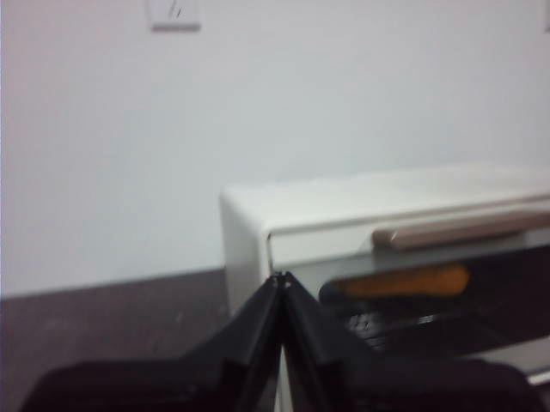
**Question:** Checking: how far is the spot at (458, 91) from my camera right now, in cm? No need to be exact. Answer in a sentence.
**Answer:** In camera coordinates, the spot at (458, 91) has a depth of 84cm.

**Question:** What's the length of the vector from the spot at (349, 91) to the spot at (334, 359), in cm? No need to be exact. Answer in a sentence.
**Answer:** Between the spot at (349, 91) and the spot at (334, 359), the distance is 77cm.

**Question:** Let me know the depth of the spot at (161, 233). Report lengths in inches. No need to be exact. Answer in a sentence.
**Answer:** The z-distance from the camera to the spot at (161, 233) is 29in.

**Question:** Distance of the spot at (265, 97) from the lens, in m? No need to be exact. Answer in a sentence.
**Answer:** The spot at (265, 97) is at a depth of 0.75m.

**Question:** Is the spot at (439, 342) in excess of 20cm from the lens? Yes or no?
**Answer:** Yes

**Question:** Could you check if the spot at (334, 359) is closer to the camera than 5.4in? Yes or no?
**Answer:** Yes

